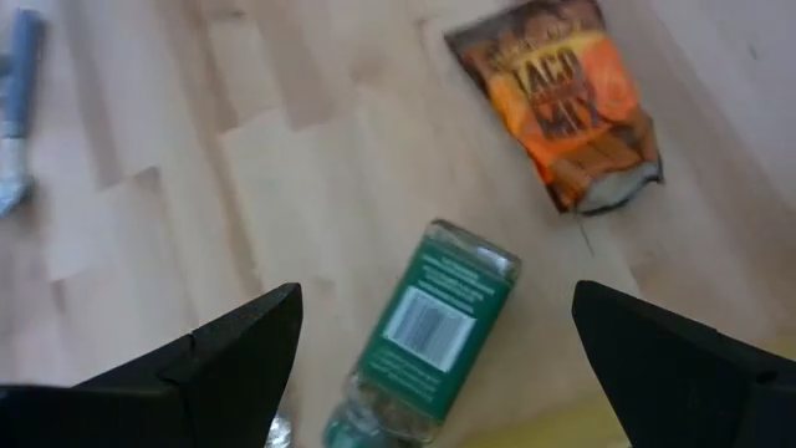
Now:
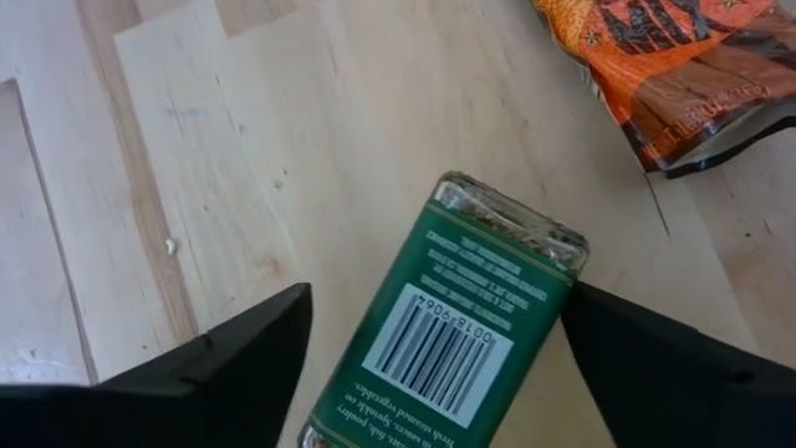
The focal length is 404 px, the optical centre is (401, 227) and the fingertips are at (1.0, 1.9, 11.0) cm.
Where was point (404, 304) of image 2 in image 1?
[408, 298]
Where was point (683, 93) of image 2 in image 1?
[576, 165]
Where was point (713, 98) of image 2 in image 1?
[588, 168]
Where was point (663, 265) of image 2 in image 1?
[590, 276]
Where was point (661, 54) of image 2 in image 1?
[569, 139]
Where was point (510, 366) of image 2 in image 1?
[474, 333]
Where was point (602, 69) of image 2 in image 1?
[534, 149]
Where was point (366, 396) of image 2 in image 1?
[386, 354]
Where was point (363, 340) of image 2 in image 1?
[384, 321]
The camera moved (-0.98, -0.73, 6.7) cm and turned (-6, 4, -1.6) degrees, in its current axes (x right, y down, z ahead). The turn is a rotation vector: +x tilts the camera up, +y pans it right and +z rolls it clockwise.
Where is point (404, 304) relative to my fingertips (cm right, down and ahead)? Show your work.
In image 1: (408, 298)
Lens distortion: small
Without the rotation = (408, 298) rotated by (6, -4, 1.6) degrees = (378, 255)
Parallax in y = 255 - 304 = -49 px
Pixels from centre = 255 - 227 = 28 px
Depth = (focal length × move down - pixels from centre × move ahead) / parallax = (404 × (-0.73) - 28 × 6.7) / (-49) = (-294.92 - 187.6) / (-49) = -482.52 / (-49) = 9.8 cm
Right of the camera = (x - centre x) × depth / focal length = (404 - 401) × 9.8 / 404 = 0.1 cm
Down from the camera = (y - centre y) × depth / focal length = (304 - 227) × 9.8 / 404 = 1.9 cm
Offset = (right, down, depth) - fingertips = (0.1, 1.9, 9.8) - (1.0, 1.9, 11.0) = (-0.9, 0.0, -1.2) cm
Between the fingers? yes
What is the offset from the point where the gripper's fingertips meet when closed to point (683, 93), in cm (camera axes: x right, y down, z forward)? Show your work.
In image 1: (576, 165)
Lens distortion: small
Without the rotation = (576, 165) rotated by (6, -4, 1.6) degrees = (549, 128)
Parallax in x = 549 - 683 = -134 px
Pixels from centre = 549 - 401 = 148 px
Depth = (focal length × move right - pixels from centre × move ahead) / parallax = (404 × (-0.98) - 148 × 6.7) / (-134) = (-395.92 - 991.6) / (-134) = -1387.52 / (-134) = 10.4 cm
Right of the camera = (x - centre x) × depth / focal length = (683 - 401) × 10.4 / 404 = 7.3 cm
Down from the camera = (y - centre y) × depth / focal length = (93 - 227) × 10.4 / 404 = -3.4 cm
Offset = (right, down, depth) - fingertips = (7.3, -3.4, 10.4) - (1.0, 1.9, 11.0) = (6.3, -5.3, -0.6) cm
Between the fingers? no
